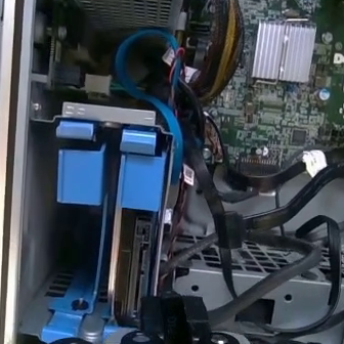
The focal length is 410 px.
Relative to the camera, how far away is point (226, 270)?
0.844 feet

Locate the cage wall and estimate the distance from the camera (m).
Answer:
(37, 277), 0.239 m

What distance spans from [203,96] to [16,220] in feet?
0.467

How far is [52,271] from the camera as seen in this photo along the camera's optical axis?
0.892 ft

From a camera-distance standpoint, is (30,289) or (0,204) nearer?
(30,289)

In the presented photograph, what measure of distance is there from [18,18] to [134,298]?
0.143 metres

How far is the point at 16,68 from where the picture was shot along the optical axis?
0.175 meters

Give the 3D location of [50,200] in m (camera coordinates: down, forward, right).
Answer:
(0.017, 0.246, -0.075)

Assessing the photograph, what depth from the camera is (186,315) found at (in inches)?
5.38

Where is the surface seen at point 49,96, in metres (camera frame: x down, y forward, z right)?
(-0.038, 0.204, -0.063)

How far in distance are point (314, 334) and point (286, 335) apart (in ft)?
0.087

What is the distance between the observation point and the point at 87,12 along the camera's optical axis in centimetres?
21.6

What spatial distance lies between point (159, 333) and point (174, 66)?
154 mm

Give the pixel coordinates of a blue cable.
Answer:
(121, 62)

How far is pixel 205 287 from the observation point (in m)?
0.261

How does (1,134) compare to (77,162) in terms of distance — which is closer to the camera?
(77,162)

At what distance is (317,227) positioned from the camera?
0.332 m

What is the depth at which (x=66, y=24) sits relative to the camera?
20.7 cm

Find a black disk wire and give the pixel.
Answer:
(228,256)

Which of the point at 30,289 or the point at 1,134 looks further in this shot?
the point at 1,134
